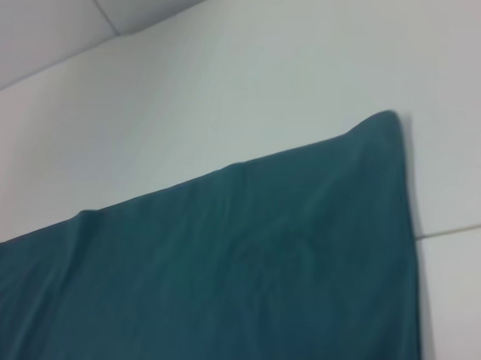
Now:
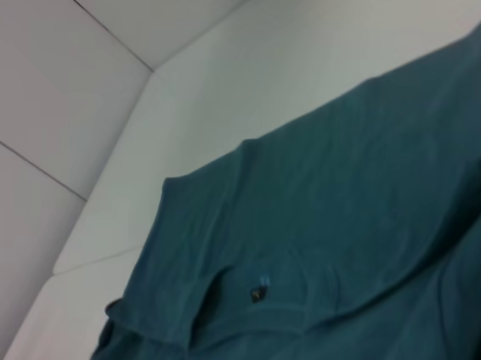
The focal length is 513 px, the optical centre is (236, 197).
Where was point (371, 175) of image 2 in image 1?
[240, 282]
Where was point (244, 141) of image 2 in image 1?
[83, 211]
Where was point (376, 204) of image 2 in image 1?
[246, 323]
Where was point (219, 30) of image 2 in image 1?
[63, 70]
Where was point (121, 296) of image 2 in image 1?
out of view
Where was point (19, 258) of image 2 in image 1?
out of view
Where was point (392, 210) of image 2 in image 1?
[266, 334]
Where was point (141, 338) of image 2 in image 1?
out of view
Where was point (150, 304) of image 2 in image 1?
out of view
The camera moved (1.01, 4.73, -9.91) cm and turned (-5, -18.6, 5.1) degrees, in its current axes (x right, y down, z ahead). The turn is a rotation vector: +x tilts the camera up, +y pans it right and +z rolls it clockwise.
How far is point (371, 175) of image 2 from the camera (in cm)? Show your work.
Match in image 1: (240, 282)
Lens distortion: small
With the camera's turn undone = (240, 282) rotated by (5, 18.6, -5.1) degrees = (418, 231)
Disparity in y = 231 - 175 = 56 px
Pixels from centre = 231 - 197 = 34 px
Depth = (focal length · move down - pixels from centre · move ahead) / disparity = (513 · 4.73 - 34 · (-9.91)) / 56 = (2426.49 - (-336.94)) / 56 = 2763.43 / 56 = 49.3 cm
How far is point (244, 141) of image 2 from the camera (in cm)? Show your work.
Match in image 1: (83, 211)
Lens distortion: small
With the camera's turn undone = (83, 211) rotated by (5, 18.6, -5.1) degrees = (253, 172)
Disparity in y = 172 - 141 = 31 px
Pixels from centre = 172 - 197 = -25 px
Depth = (focal length · move down - pixels from centre · move ahead) / disparity = (513 · 4.73 - (-25) · (-9.91)) / 31 = (2426.49 - 247.75) / 31 = 2178.74 / 31 = 70.3 cm
